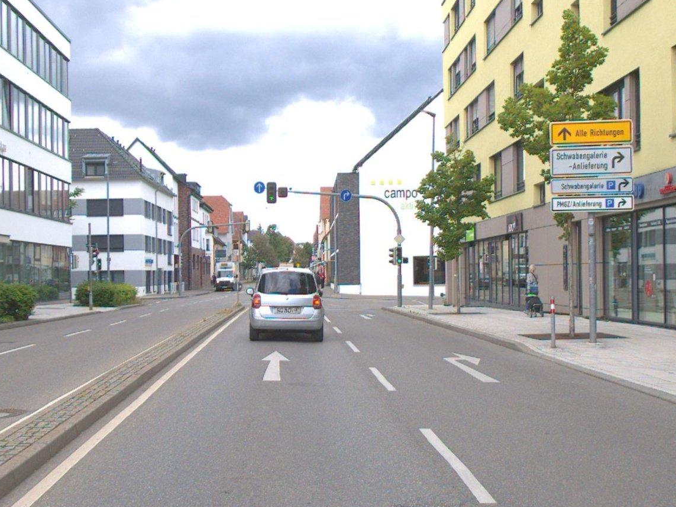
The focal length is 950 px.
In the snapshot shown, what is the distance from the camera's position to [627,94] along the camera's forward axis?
24.8m

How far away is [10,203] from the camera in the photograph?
46362mm

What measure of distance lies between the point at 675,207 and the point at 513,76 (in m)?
17.0

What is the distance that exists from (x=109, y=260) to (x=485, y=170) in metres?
42.3

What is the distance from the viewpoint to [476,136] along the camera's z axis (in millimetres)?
46710

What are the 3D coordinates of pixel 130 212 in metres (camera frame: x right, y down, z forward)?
(-16.77, -3.17, 76.84)

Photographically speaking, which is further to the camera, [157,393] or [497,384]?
[497,384]

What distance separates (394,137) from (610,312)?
177ft

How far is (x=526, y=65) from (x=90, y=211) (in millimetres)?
49575

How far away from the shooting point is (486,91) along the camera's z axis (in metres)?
42.6

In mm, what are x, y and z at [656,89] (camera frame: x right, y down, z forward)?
(7517, -3679, 22805)

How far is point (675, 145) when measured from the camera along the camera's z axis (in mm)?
21668

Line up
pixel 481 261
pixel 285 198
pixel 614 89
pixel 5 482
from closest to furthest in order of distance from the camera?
pixel 5 482 < pixel 614 89 < pixel 481 261 < pixel 285 198

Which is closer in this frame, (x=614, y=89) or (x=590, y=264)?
(x=614, y=89)

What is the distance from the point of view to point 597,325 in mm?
27415

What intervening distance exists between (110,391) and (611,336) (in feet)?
47.2

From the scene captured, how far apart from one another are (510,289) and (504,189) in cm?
403

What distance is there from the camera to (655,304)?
80.4 feet

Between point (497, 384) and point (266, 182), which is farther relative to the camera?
point (266, 182)

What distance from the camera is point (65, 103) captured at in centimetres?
5743

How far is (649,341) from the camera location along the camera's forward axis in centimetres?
2070

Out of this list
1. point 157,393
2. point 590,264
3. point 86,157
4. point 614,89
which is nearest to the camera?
point 157,393

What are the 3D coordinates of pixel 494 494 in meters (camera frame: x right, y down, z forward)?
(1.11, 1.63, 6.81)
